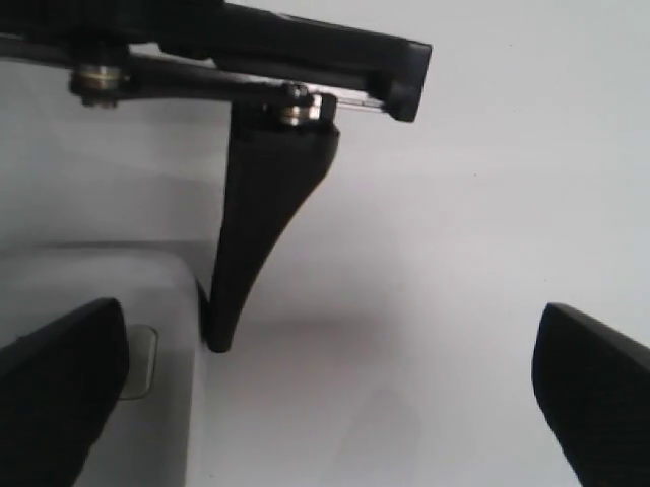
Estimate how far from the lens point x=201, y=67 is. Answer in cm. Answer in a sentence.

Along the camera's viewing axis, point x=201, y=67 is 10.7 cm out.

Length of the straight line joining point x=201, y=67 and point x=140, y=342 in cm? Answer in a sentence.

From point x=201, y=67 to point x=140, y=342 it is 7.5 cm.

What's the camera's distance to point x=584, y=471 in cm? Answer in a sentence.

From the viewpoint of this photo, point x=584, y=471 is 10.1 cm away.

